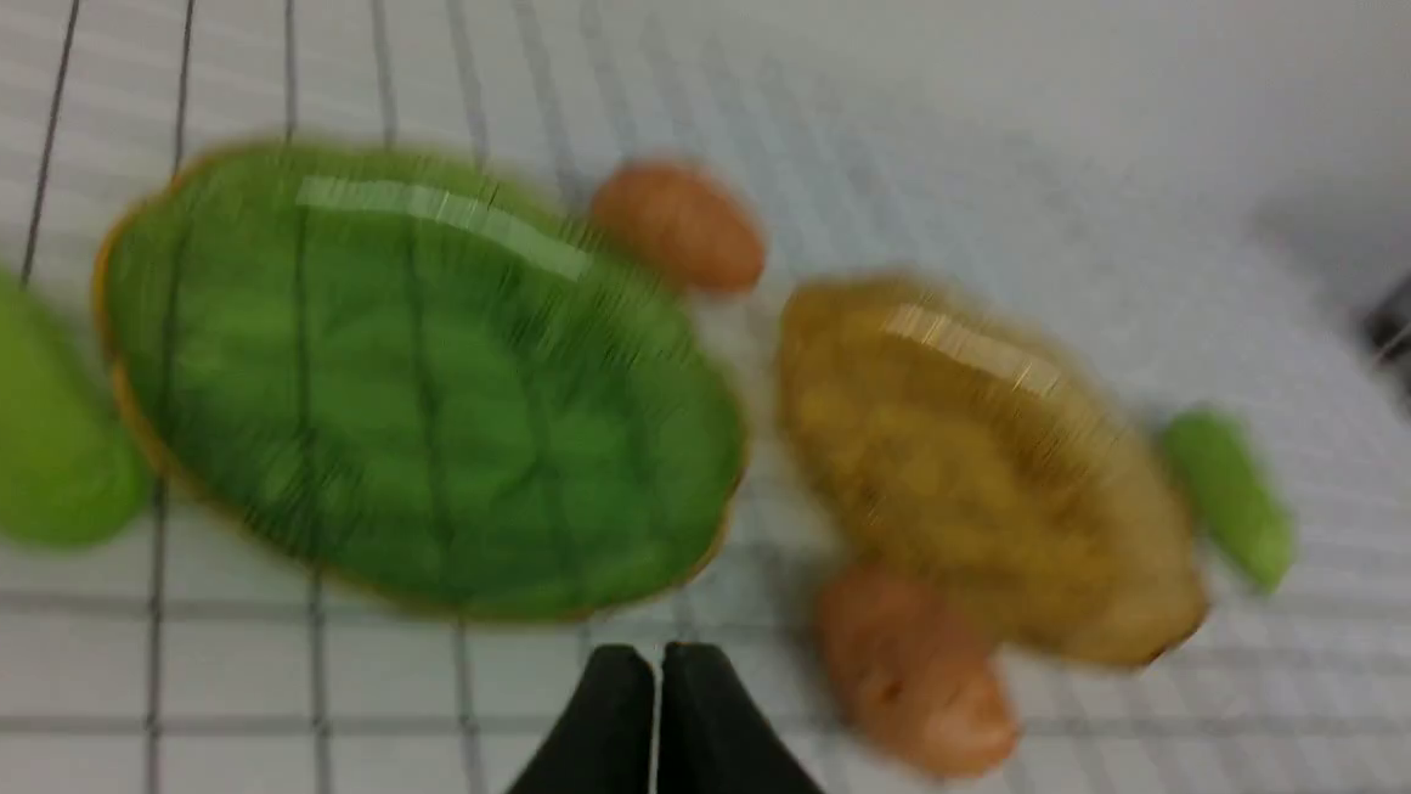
Before I do anything, I need to know how wide the green plate is. No need to be exact. Write numbers in words. Two hundred thirty-seven millimetres.
Distance between the cucumber at (35, 445) and the green plate at (415, 378) please
No need to be exact. Write numbers in words. One hundred fifty millimetres.
How far away from the viewer does the green plate sit? No need to be exact. Write numbers in words. Four hundred thirty millimetres.
Guess how far the cucumber at (35, 445) is from the lens. No need to be exact. Write numbers in words. Three hundred seven millimetres.
